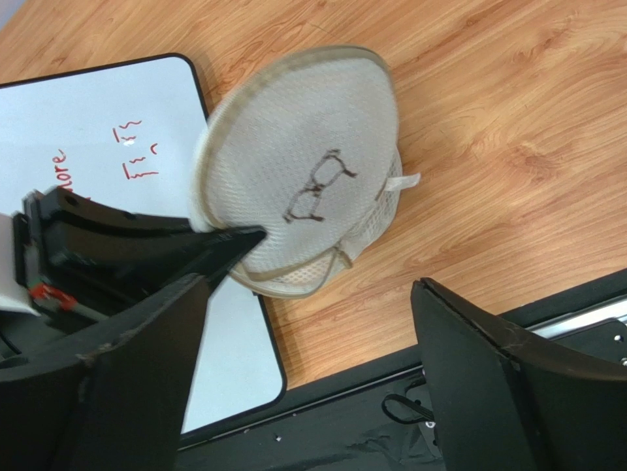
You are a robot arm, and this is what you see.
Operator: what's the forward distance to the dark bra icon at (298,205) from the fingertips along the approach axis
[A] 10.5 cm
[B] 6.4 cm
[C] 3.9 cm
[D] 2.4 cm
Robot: A
